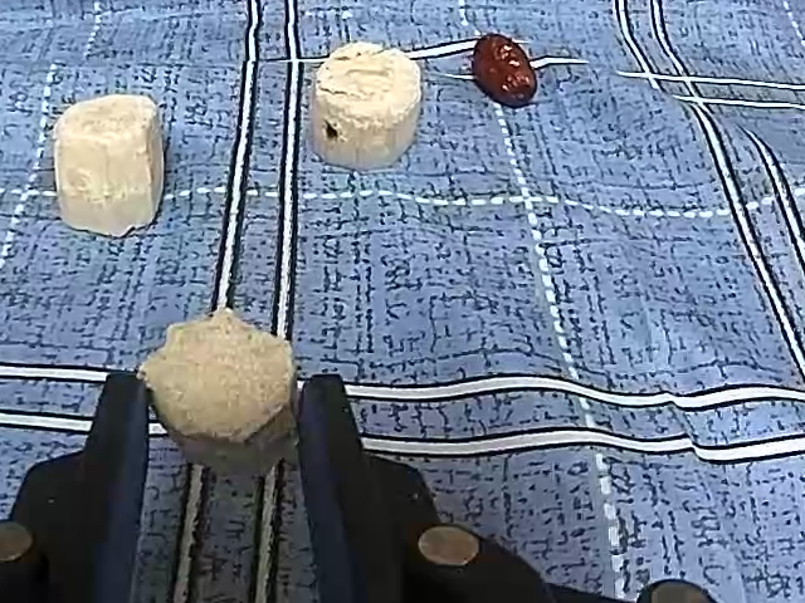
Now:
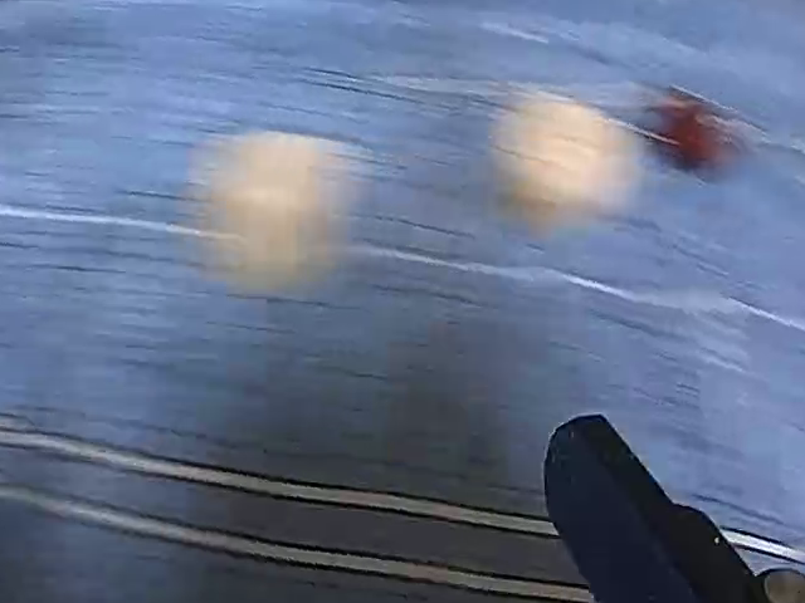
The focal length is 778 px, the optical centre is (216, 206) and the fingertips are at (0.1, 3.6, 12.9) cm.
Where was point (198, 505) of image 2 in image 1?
[48, 397]
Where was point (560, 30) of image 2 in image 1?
[379, 4]
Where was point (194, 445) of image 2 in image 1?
[45, 352]
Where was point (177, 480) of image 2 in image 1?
[32, 380]
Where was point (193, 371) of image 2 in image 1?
[46, 296]
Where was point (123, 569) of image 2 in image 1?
out of view
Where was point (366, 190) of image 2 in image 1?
[204, 146]
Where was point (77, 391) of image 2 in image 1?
out of view
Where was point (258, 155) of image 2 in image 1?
[92, 113]
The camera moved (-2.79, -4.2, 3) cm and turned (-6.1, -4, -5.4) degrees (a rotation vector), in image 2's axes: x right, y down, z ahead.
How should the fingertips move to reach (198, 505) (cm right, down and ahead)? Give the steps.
Match in image 1: (48, 397)
Lens distortion: small
Corrected for the turn = (48, 397) rotated by (6.1, 4, 5.4) degrees = (94, 296)
Parallax in y = 296 - 505 = -209 px
Pixels from centre = 296 - 206 = 90 px
Depth = (focal length * move down - pixels from centre * move ahead) / parallax = (778 * (-4.2) - 90 * 3) / (-209) = (-3267.6 - 270) / (-209) = -3537.6 / (-209) = 16.9 cm
Right of the camera ~ -0.4 cm
Down from the camera ~ 6.9 cm
Offset = (right, down, depth) - fingertips = (-0.4, 6.9, 16.9) - (0.1, 3.6, 12.9) = (-0.5, 3.3, 4.0) cm
Between the fingers? no
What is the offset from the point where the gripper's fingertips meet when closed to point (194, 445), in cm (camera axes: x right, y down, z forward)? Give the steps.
Match in image 1: (45, 352)
Lens distortion: small
Corrected for the turn = (45, 352) rotated by (6.1, 4, 5.4) degrees = (94, 253)
Parallax in y = 253 - 445 = -192 px
Pixels from centre = 253 - 206 = 47 px
Depth = (focal length * move down - pixels from centre * move ahead) / parallax = (778 * (-4.2) - 47 * 3) / (-192) = (-3267.6 - 141) / (-192) = -3408.6 / (-192) = 17.8 cm
Right of the camera ~ -0.5 cm
Down from the camera ~ 5.7 cm
Offset = (right, down, depth) - fingertips = (-0.5, 5.7, 17.8) - (0.1, 3.6, 12.9) = (-0.6, 2.1, 4.9) cm
Between the fingers? no
